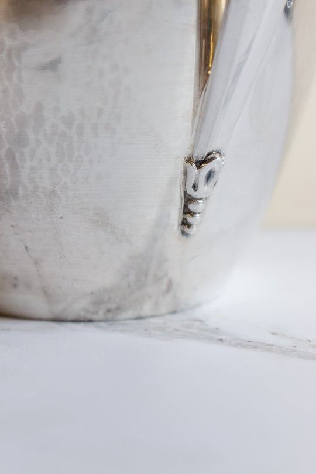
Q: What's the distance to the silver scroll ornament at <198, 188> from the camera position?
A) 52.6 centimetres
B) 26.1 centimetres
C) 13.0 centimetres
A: B
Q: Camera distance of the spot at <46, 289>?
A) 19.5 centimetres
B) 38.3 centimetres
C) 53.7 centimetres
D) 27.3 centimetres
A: D
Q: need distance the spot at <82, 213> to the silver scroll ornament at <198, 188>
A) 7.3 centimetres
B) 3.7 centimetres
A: B
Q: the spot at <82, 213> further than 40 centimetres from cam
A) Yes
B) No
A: B
